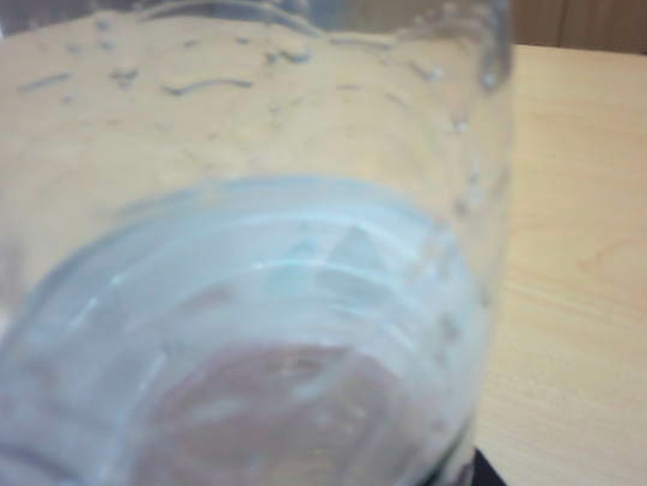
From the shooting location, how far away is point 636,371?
0.222 metres

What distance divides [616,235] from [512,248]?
6.4 centimetres

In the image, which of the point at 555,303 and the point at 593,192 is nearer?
the point at 555,303

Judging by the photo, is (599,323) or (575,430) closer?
(575,430)

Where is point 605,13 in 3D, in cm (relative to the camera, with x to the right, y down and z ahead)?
(56.8, -46.2, 106.7)

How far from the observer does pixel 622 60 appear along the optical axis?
0.586 meters

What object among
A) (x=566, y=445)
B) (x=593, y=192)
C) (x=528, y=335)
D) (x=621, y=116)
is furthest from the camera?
(x=621, y=116)

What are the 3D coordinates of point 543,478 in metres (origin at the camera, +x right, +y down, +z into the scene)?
(0.076, 0.081, 0.186)

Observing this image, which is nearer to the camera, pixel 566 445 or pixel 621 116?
pixel 566 445

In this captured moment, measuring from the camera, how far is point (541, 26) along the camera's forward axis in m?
1.129

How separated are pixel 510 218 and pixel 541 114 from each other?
0.184 metres

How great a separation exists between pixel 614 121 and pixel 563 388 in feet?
1.032

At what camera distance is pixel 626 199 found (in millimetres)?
338

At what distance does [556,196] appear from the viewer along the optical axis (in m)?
0.345

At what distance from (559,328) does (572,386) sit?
1.34 inches

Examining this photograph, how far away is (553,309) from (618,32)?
1.055 metres

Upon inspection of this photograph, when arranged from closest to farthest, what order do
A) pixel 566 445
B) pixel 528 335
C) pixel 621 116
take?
pixel 566 445 < pixel 528 335 < pixel 621 116

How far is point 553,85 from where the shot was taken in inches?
20.70

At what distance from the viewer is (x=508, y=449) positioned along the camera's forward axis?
0.642ft

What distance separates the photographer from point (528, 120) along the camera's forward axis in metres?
0.454

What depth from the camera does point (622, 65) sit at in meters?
0.574

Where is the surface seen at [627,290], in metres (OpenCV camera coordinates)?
(0.152, 0.024, 0.265)
